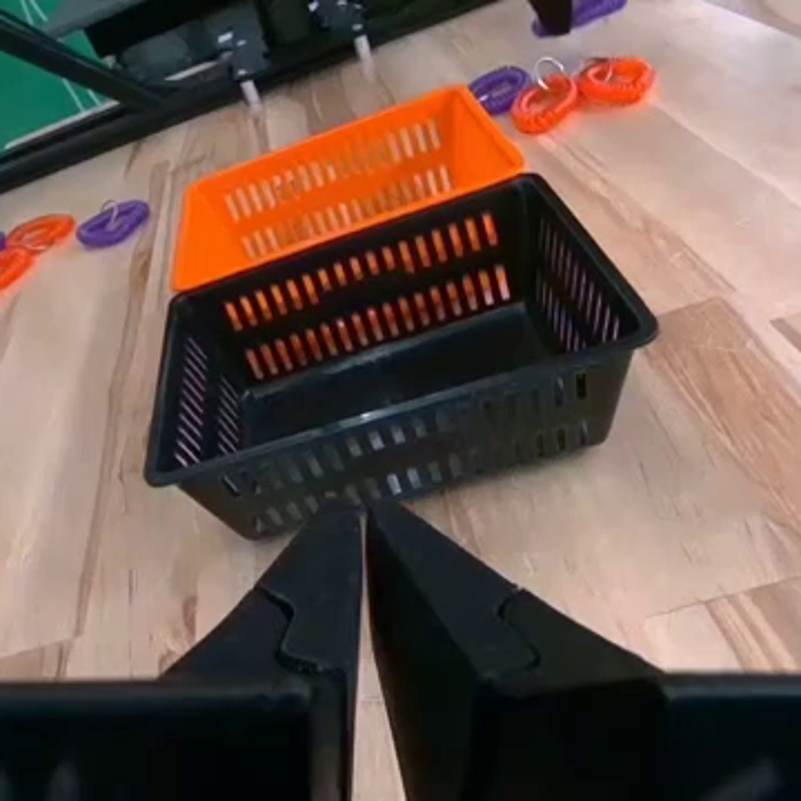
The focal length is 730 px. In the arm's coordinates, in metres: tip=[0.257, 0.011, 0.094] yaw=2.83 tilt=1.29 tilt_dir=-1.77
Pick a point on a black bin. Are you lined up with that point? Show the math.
Black bin: at (401, 363)
Where the gripper would land if lowered straight down: below the picture
Offset right in the picture: about -0.003 m
Offset up in the picture: about 0.175 m
Picture right, in the arm's axes = (cos(yaw), sin(yaw)) = (cos(2.83), sin(2.83)) = (-0.952, 0.307)
Picture up, in the arm's axes = (-sin(yaw), cos(yaw)) = (-0.307, -0.952)
Move = offset right * picture right + offset up * picture up = -0.003 * (-0.952, 0.307) + 0.175 * (-0.307, -0.952) = (-0.051, -0.168) m
Goal = tip + move = (0.257, 0.011) + (-0.051, -0.168) = (0.206, -0.157) m
Distance to move = sqrt((-0.051)^2 + (-0.168)^2) = 0.176 m
Lined up (within 0.02 m)? 0.176 >= 0.02, so no
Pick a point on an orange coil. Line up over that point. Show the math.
Orange coil: at (544, 107)
Where the gripper would land if lowered straight down: below the picture
Offset right in the picture: about 0.112 m
Offset up in the picture: about 0.385 m
Picture right, in the arm's axes = (cos(yaw), sin(yaw)) = (cos(2.83), sin(2.83)) = (-0.952, 0.307)
Picture up, in the arm's axes = (-sin(yaw), cos(yaw)) = (-0.307, -0.952)
Move = offset right * picture right + offset up * picture up = 0.112 * (-0.952, 0.307) + 0.385 * (-0.307, -0.952) = (-0.225, -0.332) m
Goal = tip + move = (0.257, 0.011) + (-0.225, -0.332) = (0.032, -0.321) m
Distance to move = sqrt((-0.225)^2 + (-0.332)^2) = 0.401 m
Lined up before moving (within 0.02 m)? 0.401 >= 0.02, so no
